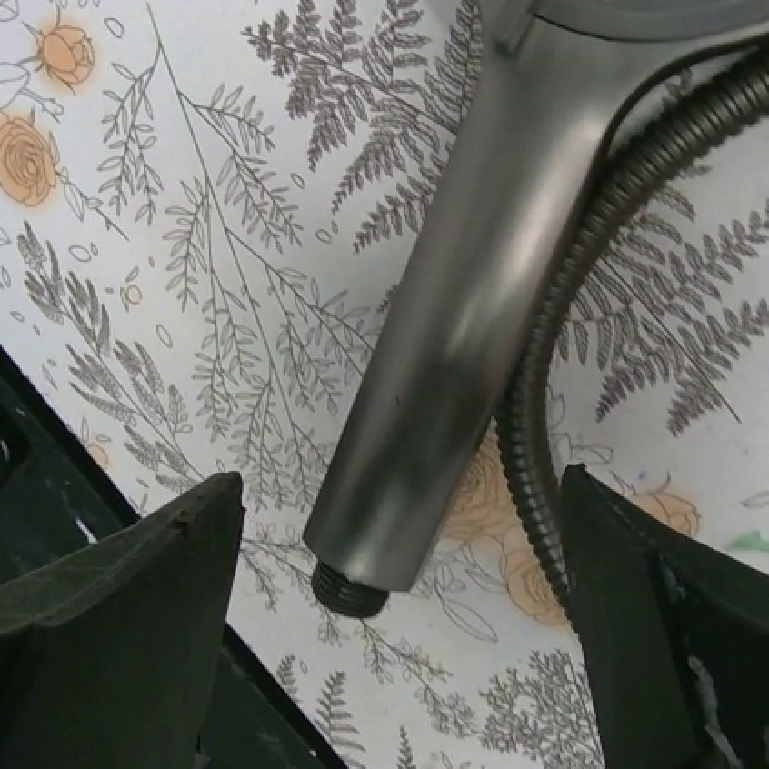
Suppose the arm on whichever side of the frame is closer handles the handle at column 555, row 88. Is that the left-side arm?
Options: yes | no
no
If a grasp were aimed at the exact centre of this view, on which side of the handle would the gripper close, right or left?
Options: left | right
left
